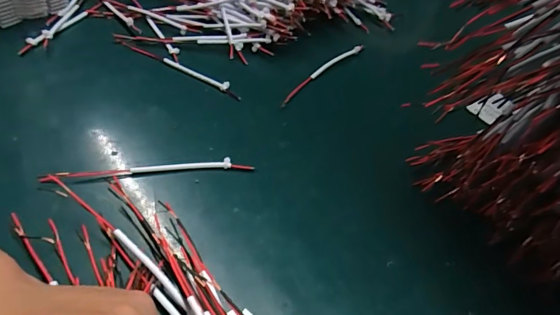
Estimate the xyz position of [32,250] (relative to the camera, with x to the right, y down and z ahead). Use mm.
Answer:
(-153, 58, 246)

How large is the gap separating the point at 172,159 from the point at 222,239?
0.08 meters

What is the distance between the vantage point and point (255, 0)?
0.42 metres

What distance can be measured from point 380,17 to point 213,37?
0.689 feet

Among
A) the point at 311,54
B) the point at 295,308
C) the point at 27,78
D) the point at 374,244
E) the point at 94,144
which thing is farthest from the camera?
the point at 311,54

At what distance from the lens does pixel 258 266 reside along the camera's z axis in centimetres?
26.0

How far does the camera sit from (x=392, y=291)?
25.7 cm

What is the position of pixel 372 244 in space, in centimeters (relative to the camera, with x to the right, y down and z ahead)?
(6.5, 6.1, 27.9)

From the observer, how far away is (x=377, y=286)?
258 mm

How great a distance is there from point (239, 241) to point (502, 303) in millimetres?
177

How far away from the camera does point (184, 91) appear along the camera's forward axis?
0.37m

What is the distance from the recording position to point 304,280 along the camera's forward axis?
25.4 cm

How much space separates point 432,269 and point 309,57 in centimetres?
24.7

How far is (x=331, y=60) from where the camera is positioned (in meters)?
0.42

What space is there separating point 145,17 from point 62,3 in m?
0.09

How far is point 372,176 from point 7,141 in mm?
286

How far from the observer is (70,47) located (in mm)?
401

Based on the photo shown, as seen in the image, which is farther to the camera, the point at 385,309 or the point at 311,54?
the point at 311,54

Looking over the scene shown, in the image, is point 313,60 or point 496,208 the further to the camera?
point 313,60

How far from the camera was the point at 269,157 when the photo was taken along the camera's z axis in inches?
12.65

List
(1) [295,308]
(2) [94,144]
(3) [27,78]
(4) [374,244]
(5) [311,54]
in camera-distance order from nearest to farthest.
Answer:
(1) [295,308] → (4) [374,244] → (2) [94,144] → (3) [27,78] → (5) [311,54]

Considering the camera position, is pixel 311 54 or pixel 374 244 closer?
pixel 374 244

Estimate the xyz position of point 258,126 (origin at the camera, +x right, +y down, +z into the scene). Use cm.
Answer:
(-1.9, -2.7, 34.4)
